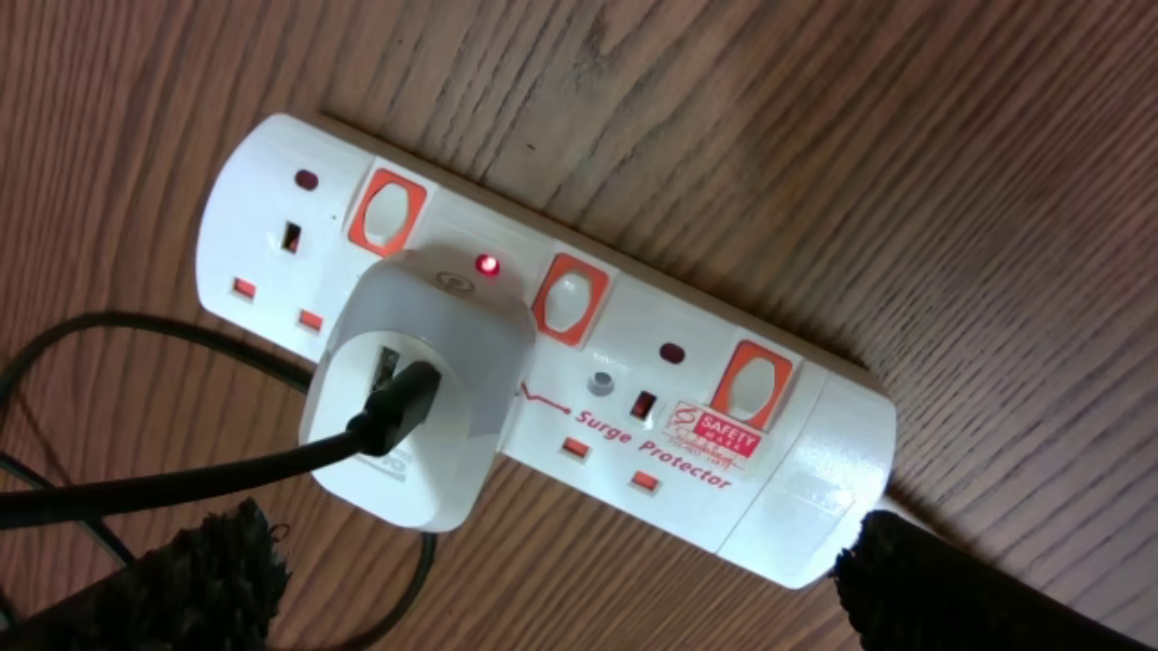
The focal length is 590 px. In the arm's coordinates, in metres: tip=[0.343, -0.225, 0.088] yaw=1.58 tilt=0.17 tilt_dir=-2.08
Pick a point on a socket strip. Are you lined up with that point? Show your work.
Socket strip: pixel (690, 415)
Where the gripper would land: (612, 371)
Offset right in the picture ≈ 0.022 m
Offset up in the picture ≈ -0.011 m
Picture right, in the arm's axes = (cos(yaw), sin(yaw)) = (cos(1.58), sin(1.58)) = (-0.009, 1.000)
Picture up, in the arm's axes = (-sin(yaw), cos(yaw)) = (-1.000, -0.009)
Move = offset right * picture right + offset up * picture up = 0.022 * (-0.009, 1.000) + (-0.011) * (-1.000, -0.009) = (0.011, 0.022) m
New position = tip + move = (0.343, -0.225) + (0.011, 0.022) = (0.354, -0.203) m
Distance to move = sqrt(0.011^2 + 0.022^2) = 0.025 m
Lined up (within 0.02 m)? 0.025 >= 0.02, so no
